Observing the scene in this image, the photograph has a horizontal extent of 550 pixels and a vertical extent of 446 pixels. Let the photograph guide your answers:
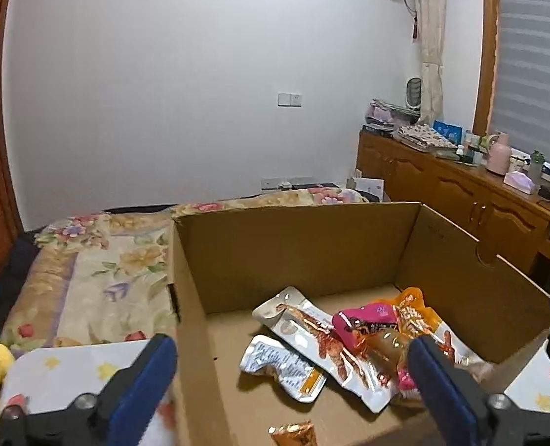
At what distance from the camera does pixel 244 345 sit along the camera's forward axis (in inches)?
11.65

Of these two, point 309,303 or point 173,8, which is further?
point 173,8

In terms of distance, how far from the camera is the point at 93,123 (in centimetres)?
157.9

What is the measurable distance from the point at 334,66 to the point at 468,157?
1.098m

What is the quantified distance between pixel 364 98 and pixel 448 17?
968mm

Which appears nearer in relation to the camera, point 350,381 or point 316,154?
point 350,381

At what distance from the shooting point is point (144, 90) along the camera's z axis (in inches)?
63.59

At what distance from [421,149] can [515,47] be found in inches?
39.87

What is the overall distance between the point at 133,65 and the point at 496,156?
214.7 cm

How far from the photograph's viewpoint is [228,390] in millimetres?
244

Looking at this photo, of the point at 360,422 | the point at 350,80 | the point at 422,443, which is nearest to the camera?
the point at 422,443

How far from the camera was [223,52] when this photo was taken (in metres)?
1.672

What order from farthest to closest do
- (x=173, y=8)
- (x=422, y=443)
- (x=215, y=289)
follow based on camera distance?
(x=173, y=8)
(x=215, y=289)
(x=422, y=443)

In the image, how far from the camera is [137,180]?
1.845 meters

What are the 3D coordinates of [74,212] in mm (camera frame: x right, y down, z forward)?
(-1384, -106, 1762)

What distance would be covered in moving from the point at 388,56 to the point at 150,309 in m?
2.316

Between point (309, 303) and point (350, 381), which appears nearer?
point (350, 381)

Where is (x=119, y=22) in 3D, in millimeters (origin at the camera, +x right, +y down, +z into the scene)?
(-946, -1232, 1350)

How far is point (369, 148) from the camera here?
213.0 centimetres

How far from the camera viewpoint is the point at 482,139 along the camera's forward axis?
151.9 cm

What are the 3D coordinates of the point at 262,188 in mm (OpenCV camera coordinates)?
(-88, -247, 2188)

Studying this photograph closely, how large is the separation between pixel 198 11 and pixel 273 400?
199.5cm

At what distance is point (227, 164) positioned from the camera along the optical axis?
2019 millimetres
